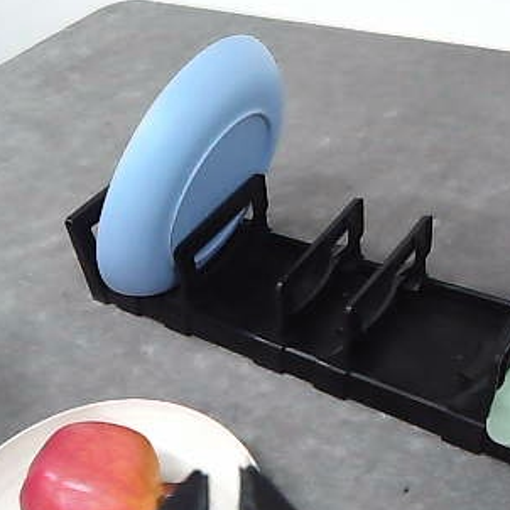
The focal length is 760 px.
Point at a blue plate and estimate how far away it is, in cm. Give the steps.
Location: (205, 135)
Opposite edges: (101, 271), (271, 59)
Span in the image = √((271 - 101)² + (271 - 59)²) = 272 px
Real span ≈ 18.1 cm
Distance = focal length · real span / span in the image = 760 · 18.1 / 272 = 50.6 cm
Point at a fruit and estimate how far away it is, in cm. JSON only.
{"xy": [93, 487], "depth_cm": 39.8}
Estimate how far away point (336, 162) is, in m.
0.696
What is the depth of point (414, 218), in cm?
61.8
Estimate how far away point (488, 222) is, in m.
0.599
